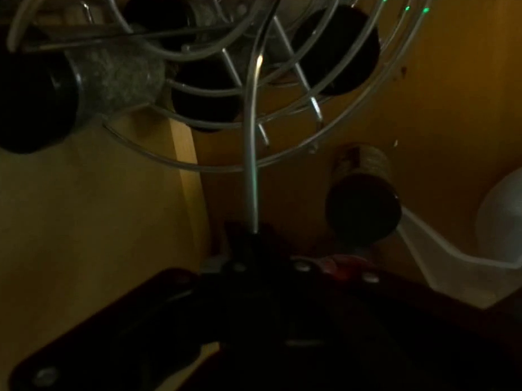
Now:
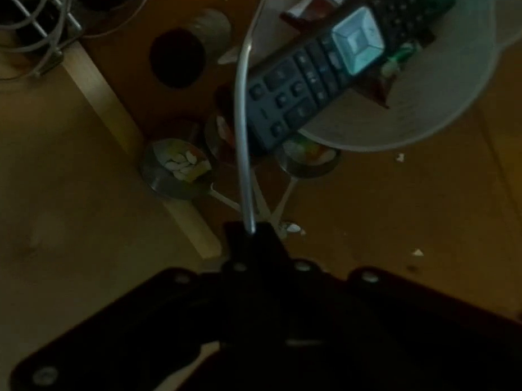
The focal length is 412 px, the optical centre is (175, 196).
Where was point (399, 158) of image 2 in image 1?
hidden
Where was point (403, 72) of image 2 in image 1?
out of view
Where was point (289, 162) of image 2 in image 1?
hidden
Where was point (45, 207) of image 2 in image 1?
hidden
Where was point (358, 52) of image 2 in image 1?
out of view
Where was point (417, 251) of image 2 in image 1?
out of view
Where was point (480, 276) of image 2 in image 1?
out of view
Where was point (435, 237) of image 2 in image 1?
out of view
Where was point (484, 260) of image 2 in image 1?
out of view
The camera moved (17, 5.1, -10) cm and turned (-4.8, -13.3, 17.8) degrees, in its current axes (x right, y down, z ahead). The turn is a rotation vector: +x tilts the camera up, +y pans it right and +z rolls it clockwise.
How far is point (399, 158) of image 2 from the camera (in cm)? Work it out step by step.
In image 1: hidden, so can't triangulate
Depth by eye ≈ 39.6 cm
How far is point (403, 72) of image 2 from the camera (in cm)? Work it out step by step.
In image 1: out of view, so can't triangulate
Depth by eye ≈ 30.3 cm
